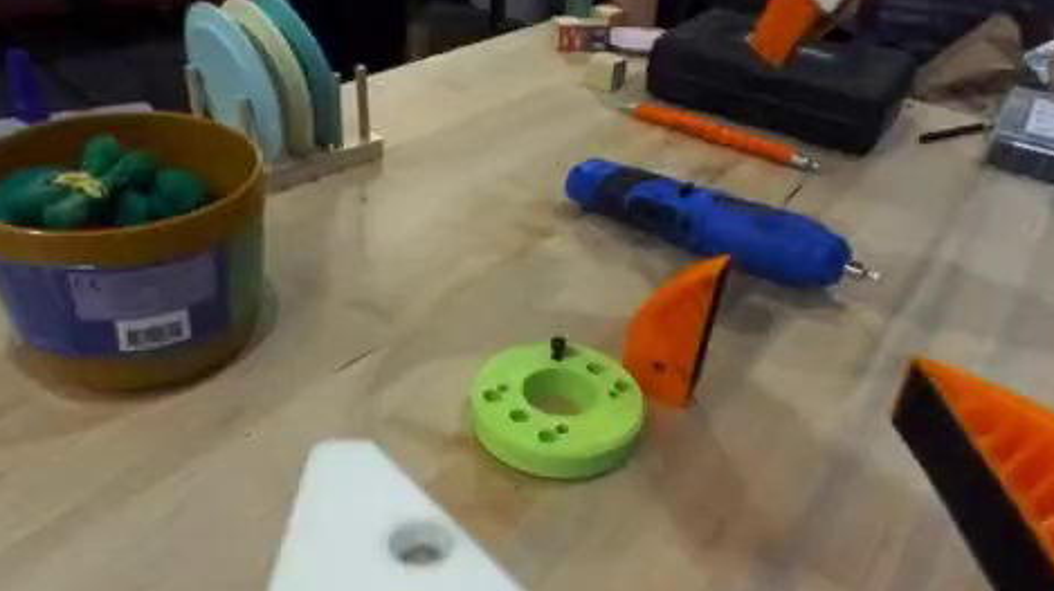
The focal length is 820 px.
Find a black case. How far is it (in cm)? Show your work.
Pixel: (825, 99)
Edge pixels: (652, 50), (897, 107)
Size in pixels = √((897 − 652)² + (107 − 50)²) = 252 px
True size ≈ 23.3 cm
Depth = focal length × true size / size in pixels = 820 × 23.3 / 252 = 75.8 cm
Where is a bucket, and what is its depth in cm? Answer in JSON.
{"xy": [131, 299], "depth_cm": 37.2}
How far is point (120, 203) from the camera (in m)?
0.417
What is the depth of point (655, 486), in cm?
39.4
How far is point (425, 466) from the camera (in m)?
0.391
